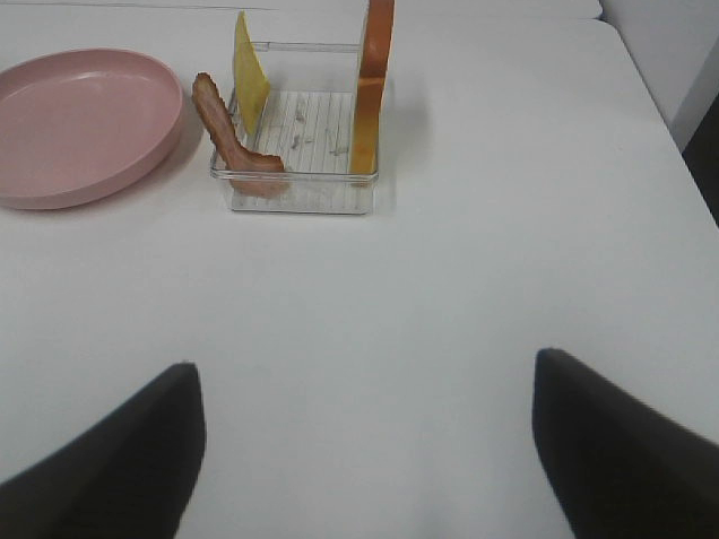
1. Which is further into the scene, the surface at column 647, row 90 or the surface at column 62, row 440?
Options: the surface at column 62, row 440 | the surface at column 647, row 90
the surface at column 647, row 90
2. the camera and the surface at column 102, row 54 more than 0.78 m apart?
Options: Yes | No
No
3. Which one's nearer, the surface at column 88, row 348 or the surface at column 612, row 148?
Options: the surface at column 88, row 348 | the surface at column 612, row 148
the surface at column 88, row 348
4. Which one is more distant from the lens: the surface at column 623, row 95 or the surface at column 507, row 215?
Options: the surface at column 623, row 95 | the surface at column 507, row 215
the surface at column 623, row 95
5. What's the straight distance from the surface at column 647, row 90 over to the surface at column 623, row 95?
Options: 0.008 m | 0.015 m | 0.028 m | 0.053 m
0.028 m
